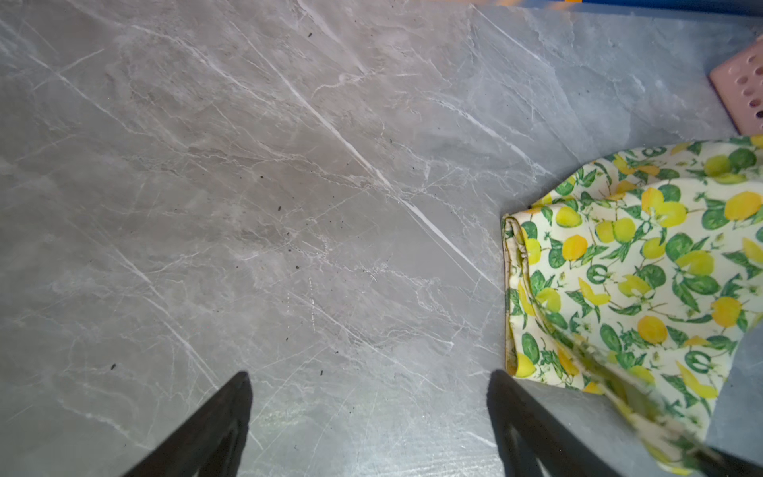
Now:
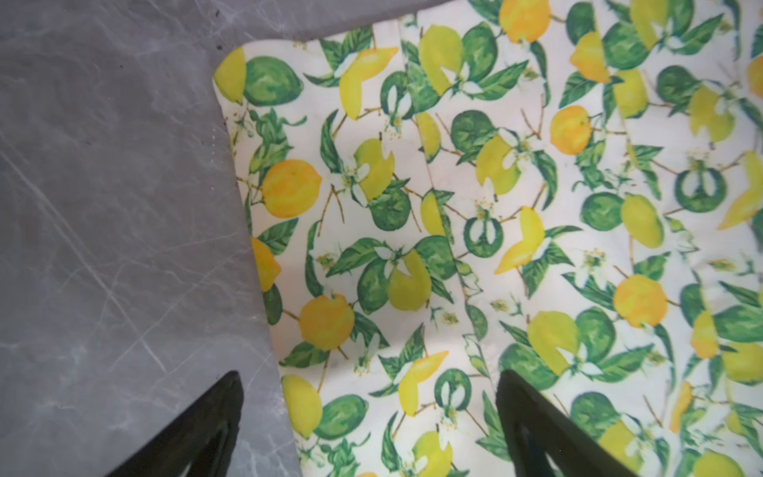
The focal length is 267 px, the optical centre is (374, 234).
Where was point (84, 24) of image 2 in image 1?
[216, 247]
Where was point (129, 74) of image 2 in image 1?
[240, 270]
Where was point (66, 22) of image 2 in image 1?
[206, 247]
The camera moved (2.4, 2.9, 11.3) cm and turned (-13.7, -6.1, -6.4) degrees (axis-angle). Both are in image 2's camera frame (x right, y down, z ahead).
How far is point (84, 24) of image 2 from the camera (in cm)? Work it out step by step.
Match in image 1: (216, 247)
Lens distortion: small, but non-square pixels can throw off triangulation
Depth by eye: about 11.8 cm
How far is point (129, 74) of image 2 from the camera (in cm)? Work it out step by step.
Match in image 1: (240, 270)
Lens distortion: small, but non-square pixels can throw off triangulation
Depth by eye: about 12.0 cm
